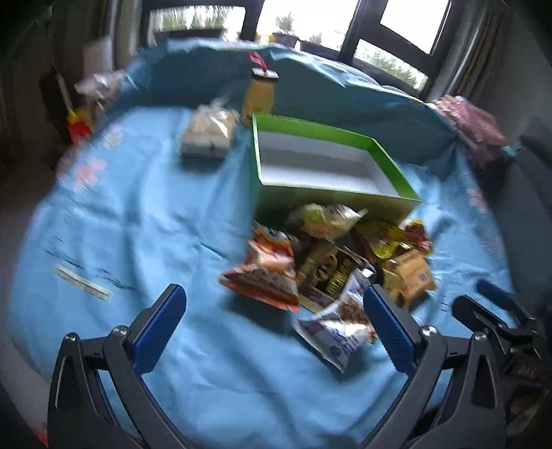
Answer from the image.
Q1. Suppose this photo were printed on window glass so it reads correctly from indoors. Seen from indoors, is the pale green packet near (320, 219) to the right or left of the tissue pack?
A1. right

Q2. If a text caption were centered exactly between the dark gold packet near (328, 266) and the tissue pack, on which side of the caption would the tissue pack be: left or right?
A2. left

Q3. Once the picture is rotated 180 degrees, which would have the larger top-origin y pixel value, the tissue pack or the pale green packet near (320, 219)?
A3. the tissue pack

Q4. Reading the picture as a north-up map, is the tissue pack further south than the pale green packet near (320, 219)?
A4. no

